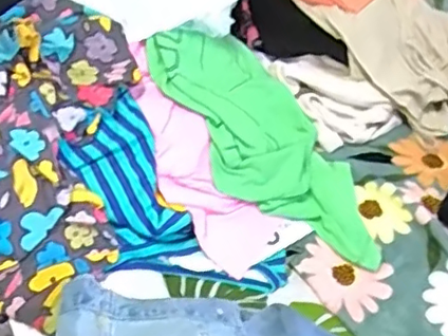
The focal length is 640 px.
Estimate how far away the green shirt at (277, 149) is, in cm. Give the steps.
Endpoints: (179, 29), (370, 270)
True span ≈ 40.0 cm
Span in pixels = √((370 − 179)² + (270 − 29)²) = 308 px
Distance = focal length × true span ÷ span in pixels = 640 × 40.0 ÷ 308 = 83.1 cm
